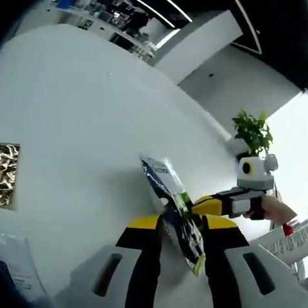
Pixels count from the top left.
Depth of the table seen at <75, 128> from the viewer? It's about 157mm away.
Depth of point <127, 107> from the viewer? It's about 273mm away.
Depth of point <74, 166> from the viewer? It's about 129mm away.
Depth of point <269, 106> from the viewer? It's about 1635mm away.
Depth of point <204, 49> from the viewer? It's about 1903mm away.
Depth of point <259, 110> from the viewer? It's about 1764mm away.
